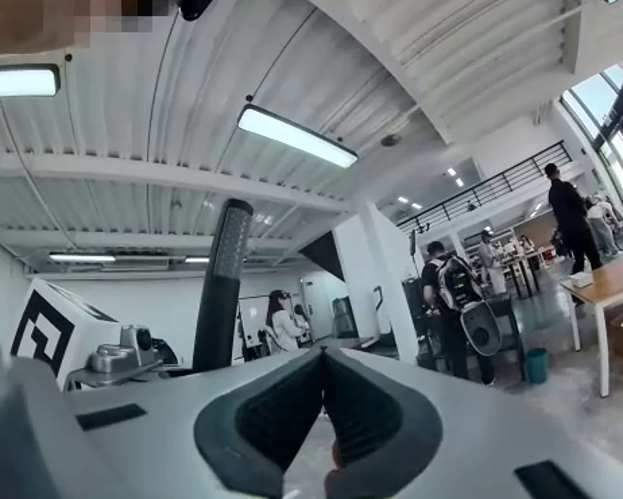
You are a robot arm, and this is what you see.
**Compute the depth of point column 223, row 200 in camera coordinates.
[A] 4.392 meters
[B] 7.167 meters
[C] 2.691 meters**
[C]

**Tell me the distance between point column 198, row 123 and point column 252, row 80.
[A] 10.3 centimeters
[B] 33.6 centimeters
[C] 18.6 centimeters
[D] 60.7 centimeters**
[D]

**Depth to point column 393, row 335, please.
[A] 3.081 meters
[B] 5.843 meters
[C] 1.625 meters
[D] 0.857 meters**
[A]

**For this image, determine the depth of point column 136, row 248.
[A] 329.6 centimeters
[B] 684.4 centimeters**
[A]

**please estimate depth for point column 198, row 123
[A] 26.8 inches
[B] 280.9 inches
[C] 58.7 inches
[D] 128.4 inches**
[C]

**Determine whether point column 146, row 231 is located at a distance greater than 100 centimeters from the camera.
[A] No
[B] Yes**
[B]

